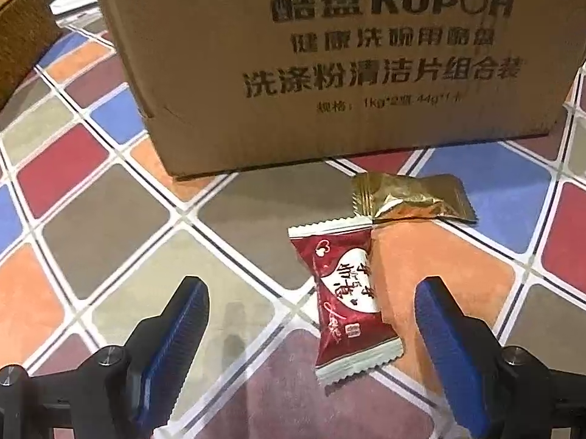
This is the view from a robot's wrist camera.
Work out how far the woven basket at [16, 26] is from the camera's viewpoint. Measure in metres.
0.291 m
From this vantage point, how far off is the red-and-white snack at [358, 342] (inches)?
4.8 in
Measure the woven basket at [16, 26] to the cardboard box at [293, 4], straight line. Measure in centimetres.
37.7 cm
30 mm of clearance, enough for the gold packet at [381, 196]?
yes
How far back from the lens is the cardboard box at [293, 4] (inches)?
4.9 in
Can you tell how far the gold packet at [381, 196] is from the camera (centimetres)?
16.8 cm
